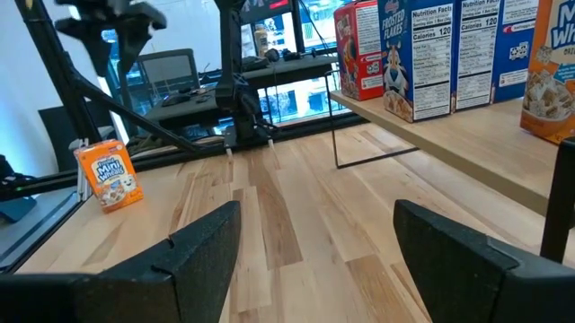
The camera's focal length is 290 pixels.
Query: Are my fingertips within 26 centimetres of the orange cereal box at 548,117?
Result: Yes
